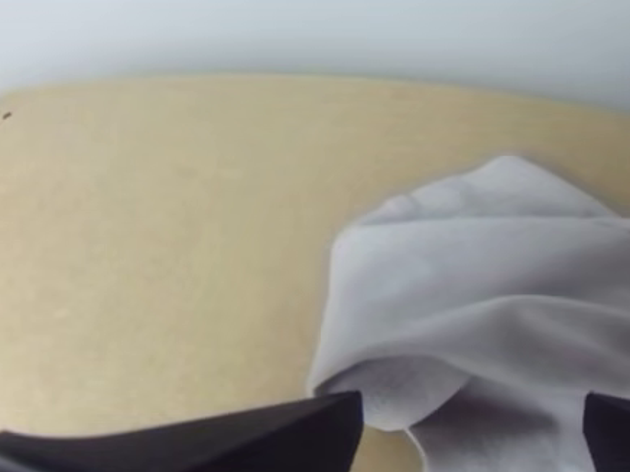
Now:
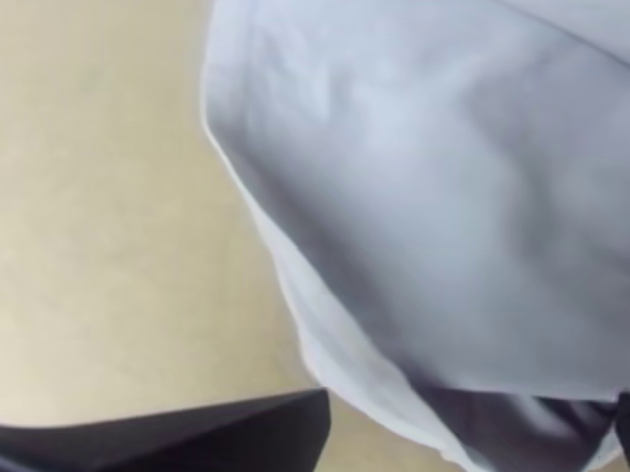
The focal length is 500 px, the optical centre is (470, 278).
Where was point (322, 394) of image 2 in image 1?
on the gripper
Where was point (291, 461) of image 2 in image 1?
on the gripper
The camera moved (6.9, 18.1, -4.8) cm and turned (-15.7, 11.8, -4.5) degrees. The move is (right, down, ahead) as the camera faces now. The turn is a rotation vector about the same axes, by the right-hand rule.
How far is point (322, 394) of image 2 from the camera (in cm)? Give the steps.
Same point in image 1: it moves with the camera, so can't triangulate
Estimated depth ≈ 10.8 cm
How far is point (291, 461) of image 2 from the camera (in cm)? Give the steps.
Same point in image 1: it moves with the camera, so can't triangulate
Estimated depth ≈ 8.8 cm
